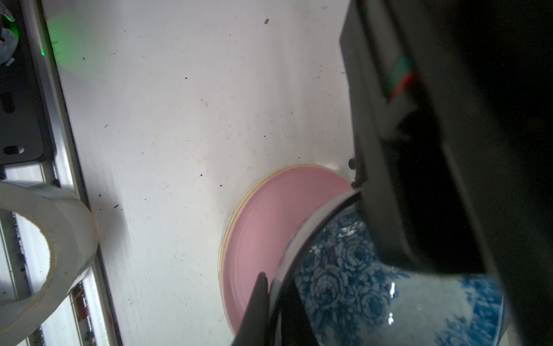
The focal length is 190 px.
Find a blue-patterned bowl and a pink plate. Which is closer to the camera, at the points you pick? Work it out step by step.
Blue-patterned bowl: pixel (369, 303), depth ≈ 11.5 cm
Pink plate: pixel (275, 209), depth ≈ 23.4 cm
Depths: 11.5 < 23.4
Closer to the camera: blue-patterned bowl
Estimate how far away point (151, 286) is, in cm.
19.0
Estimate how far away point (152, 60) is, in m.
0.203
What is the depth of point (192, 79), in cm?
21.8
